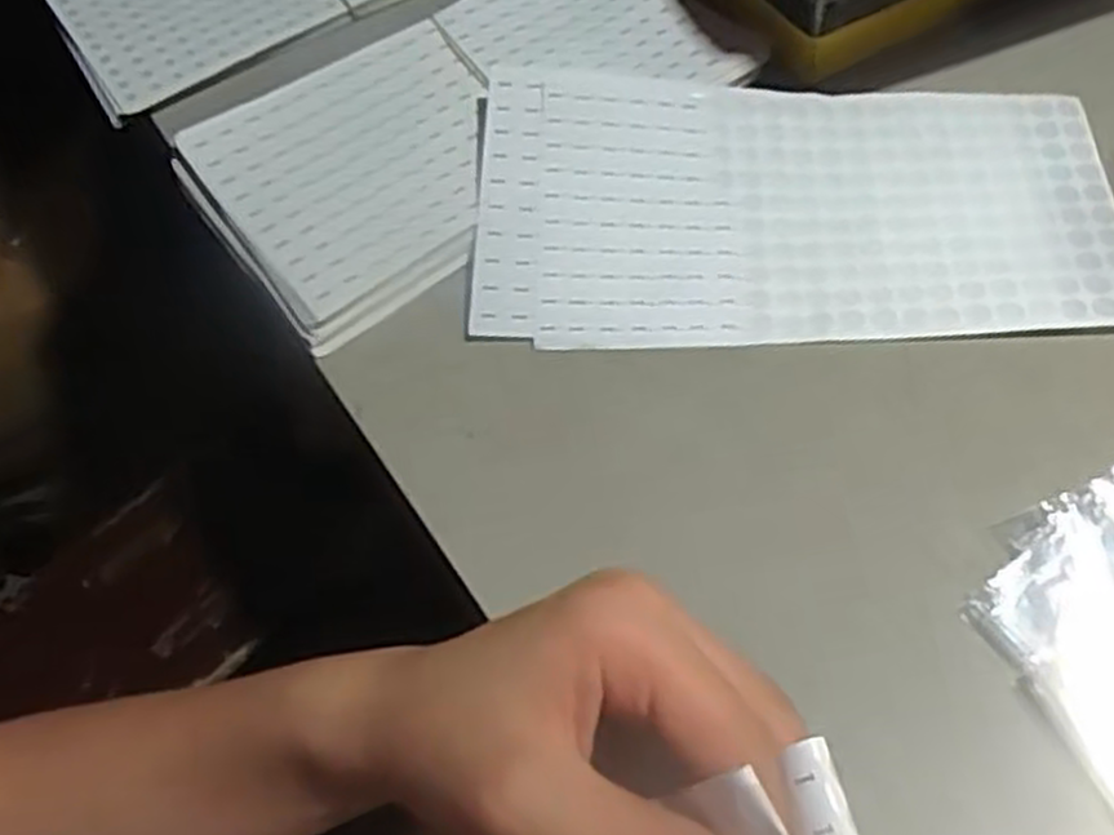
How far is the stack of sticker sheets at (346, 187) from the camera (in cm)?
43.1
